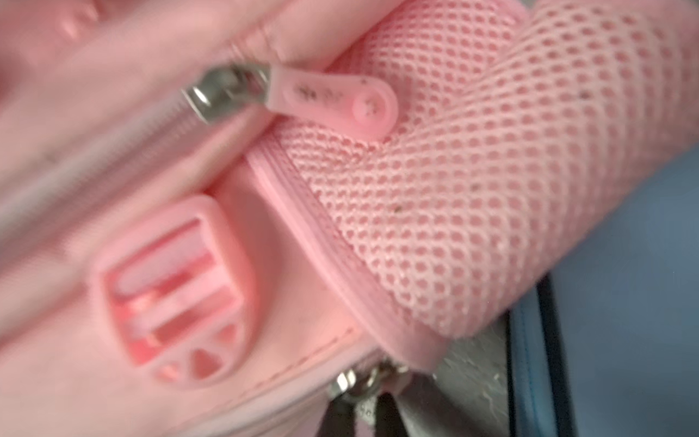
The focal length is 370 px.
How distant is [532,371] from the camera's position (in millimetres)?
106

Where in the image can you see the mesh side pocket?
[484,188]

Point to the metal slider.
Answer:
(360,383)

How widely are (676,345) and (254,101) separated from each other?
114 millimetres

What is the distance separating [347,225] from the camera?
0.078 m

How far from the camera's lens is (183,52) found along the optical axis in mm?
76

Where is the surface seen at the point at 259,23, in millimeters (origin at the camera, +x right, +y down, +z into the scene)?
(-19, -39, 77)

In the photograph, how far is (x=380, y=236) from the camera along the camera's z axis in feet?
0.251

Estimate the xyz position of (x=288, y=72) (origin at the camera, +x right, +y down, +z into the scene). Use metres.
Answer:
(-0.012, -0.028, 0.073)

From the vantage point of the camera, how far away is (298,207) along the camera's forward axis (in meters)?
0.080

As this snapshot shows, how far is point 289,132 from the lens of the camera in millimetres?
83

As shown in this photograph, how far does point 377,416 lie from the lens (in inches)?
3.23

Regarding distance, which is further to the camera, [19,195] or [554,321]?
[554,321]

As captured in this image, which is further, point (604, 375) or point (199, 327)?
point (604, 375)

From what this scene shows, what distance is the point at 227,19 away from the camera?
76 mm

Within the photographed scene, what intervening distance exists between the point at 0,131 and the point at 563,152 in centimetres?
10.9

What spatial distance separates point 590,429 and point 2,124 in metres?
0.152

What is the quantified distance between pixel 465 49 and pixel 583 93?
0.093 feet
